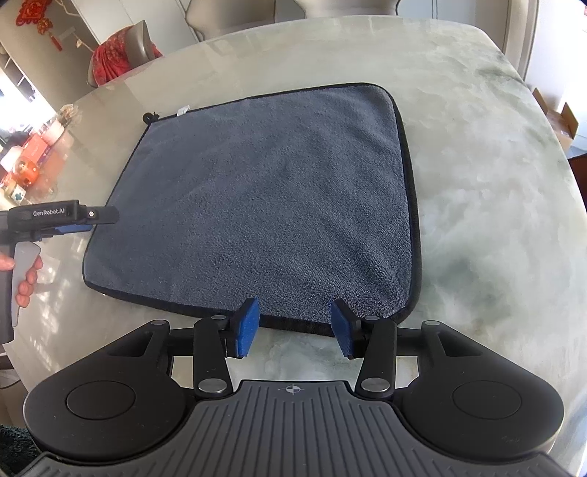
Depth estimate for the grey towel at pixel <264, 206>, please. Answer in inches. 9.3
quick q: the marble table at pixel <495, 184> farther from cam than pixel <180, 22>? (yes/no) no
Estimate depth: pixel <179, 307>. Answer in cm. 21.1
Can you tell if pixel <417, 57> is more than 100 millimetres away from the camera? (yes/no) yes
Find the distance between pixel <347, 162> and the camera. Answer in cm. 23.8
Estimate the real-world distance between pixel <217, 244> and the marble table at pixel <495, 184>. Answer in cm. 26.0
